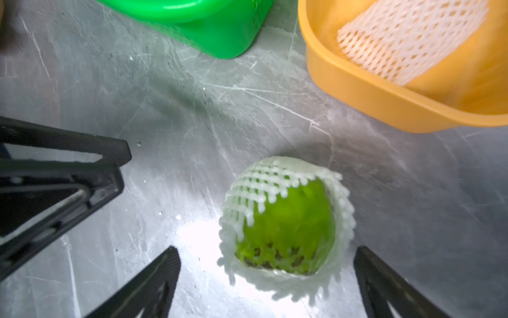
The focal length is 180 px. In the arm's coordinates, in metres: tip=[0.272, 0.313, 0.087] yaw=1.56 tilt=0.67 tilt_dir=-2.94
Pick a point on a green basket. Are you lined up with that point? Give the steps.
Green basket: at (216, 25)
Where the gripper would land if lowered straight down: (275, 228)
Gap right in the picture ≈ -0.040 m
Gap up in the picture ≈ 0.147 m
Picture right, in the arm's axes = (cos(yaw), sin(yaw)) = (cos(1.56), sin(1.56)) = (0.011, 1.000)
Picture up, in the arm's axes = (-sin(yaw), cos(yaw)) = (-1.000, 0.011)
Move = gap right × picture right + gap up × picture up = -0.040 × (0.011, 1.000) + 0.147 × (-1.000, 0.011) = (-0.147, -0.038) m
Target = tip + move = (0.272, 0.313) + (-0.147, -0.038) = (0.125, 0.275) m
Length of the move = √((-0.147)² + (-0.038)²) = 0.152 m
Lined up (within 0.02 m)? 0.152 ≥ 0.02, so no
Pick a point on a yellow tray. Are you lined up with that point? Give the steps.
Yellow tray: at (459, 94)
Where the gripper would land if lowered straight down: (275, 228)
Gap right in the picture ≈ 0.163 m
Gap up in the picture ≈ 0.112 m
Picture right, in the arm's axes = (cos(yaw), sin(yaw)) = (cos(1.56), sin(1.56)) = (0.011, 1.000)
Picture up, in the arm's axes = (-sin(yaw), cos(yaw)) = (-1.000, 0.011)
Move = gap right × picture right + gap up × picture up = 0.163 × (0.011, 1.000) + 0.112 × (-1.000, 0.011) = (-0.110, 0.164) m
Target = tip + move = (0.272, 0.313) + (-0.110, 0.164) = (0.162, 0.477) m
Length of the move = √((-0.110)² + 0.164²) = 0.197 m
Lined up (within 0.02 m)? 0.197 ≥ 0.02, so no
